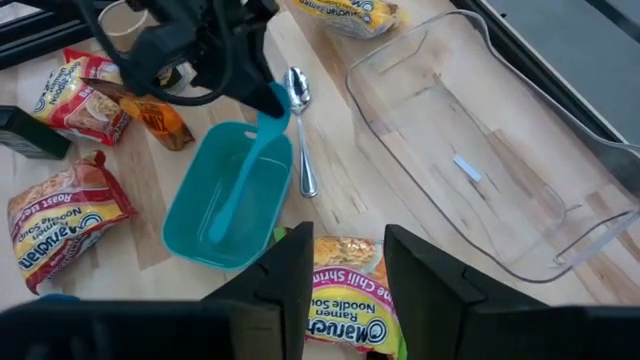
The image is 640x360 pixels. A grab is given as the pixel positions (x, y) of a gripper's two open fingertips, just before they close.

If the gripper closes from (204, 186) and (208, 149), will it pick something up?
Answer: No

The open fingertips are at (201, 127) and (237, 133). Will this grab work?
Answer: No

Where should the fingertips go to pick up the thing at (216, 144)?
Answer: [[183, 166], [256, 190]]

